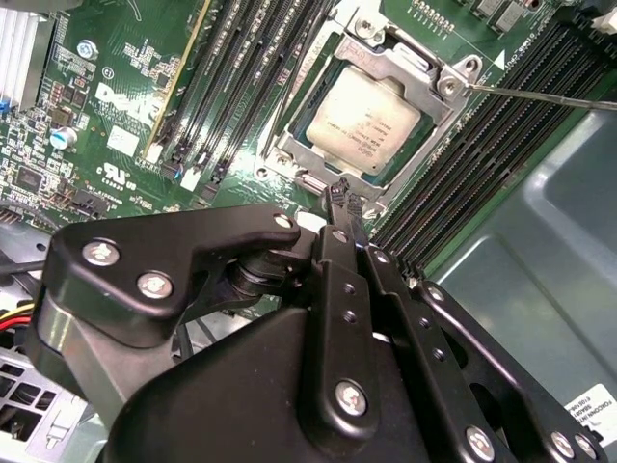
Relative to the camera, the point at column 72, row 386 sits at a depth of 3.0 inches.
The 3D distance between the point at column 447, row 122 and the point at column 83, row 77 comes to 6.7 inches.
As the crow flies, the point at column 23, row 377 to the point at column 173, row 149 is 6.2 inches.
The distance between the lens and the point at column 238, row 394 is 2.5 inches.
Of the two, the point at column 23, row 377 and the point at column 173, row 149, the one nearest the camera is the point at column 173, row 149.
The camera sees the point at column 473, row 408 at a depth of 3.0 inches.
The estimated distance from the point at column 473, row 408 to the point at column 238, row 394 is 1.8 inches.
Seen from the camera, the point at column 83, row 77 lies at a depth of 6.7 inches.
